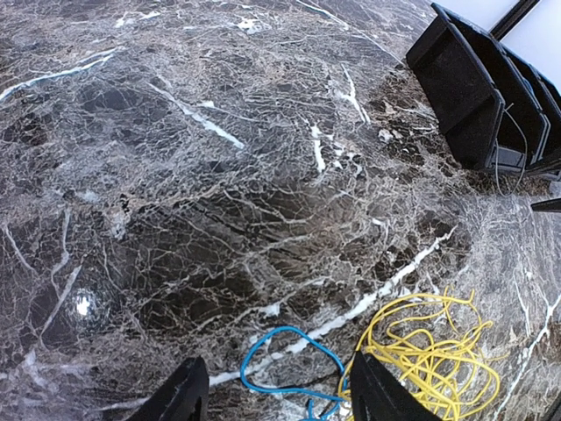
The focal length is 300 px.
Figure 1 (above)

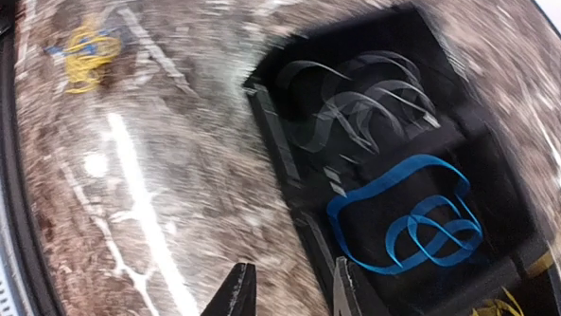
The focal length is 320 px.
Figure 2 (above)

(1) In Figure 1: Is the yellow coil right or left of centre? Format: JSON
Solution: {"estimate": "right"}
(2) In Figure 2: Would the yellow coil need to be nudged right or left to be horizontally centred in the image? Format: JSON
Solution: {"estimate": "right"}
